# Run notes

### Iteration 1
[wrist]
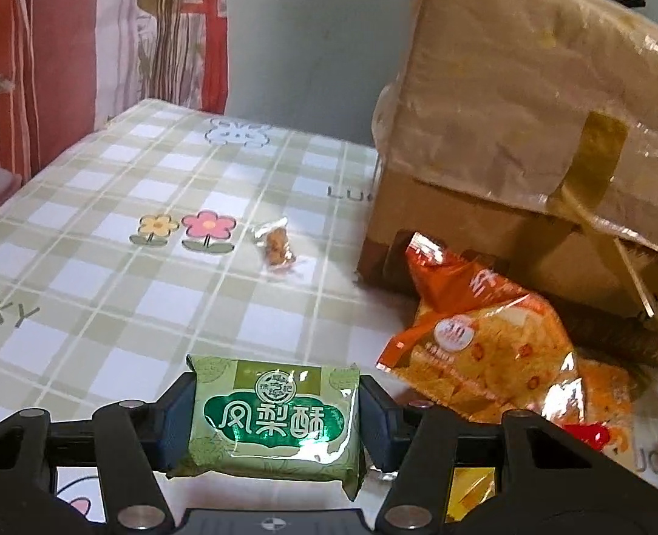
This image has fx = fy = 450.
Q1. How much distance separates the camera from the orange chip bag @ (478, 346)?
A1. The camera is 8.1 inches from the orange chip bag @ (478, 346).


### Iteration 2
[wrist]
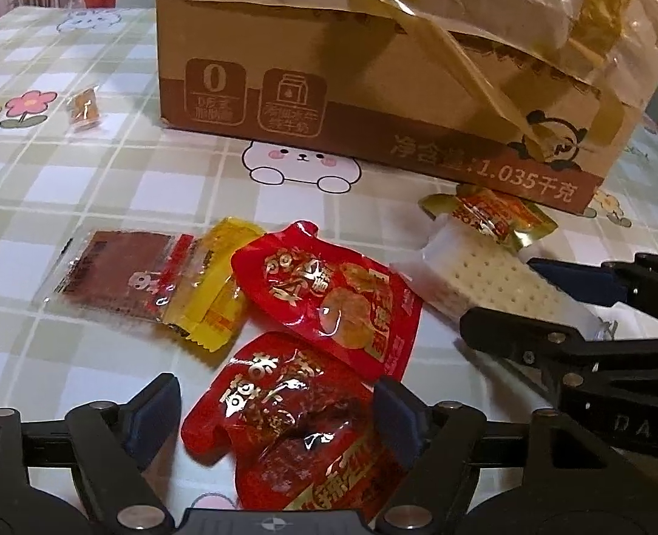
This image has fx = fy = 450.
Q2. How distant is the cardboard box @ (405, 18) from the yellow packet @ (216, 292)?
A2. approx 5.7 inches

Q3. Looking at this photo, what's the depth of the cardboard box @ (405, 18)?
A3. Maybe 7.0 inches.

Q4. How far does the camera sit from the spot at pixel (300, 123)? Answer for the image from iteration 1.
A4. The camera is 53.5 inches from the spot at pixel (300, 123).

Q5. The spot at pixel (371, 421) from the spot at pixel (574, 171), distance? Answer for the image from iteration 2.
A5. approx 8.2 inches

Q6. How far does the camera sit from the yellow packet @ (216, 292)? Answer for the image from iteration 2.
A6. The yellow packet @ (216, 292) sits about 7.0 inches away.

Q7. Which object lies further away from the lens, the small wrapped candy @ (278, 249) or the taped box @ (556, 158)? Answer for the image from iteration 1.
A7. I'd go with the small wrapped candy.

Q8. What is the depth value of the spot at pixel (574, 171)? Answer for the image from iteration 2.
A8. Roughly 10.0 inches.

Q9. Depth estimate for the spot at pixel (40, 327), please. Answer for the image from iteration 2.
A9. The spot at pixel (40, 327) sits about 6.3 inches away.

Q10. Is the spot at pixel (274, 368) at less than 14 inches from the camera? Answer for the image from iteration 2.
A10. Yes.

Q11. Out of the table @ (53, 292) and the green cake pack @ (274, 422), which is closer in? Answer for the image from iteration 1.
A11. The green cake pack sits closer.

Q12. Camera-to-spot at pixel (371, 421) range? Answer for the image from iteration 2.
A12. It's roughly 6.1 inches from the lens.

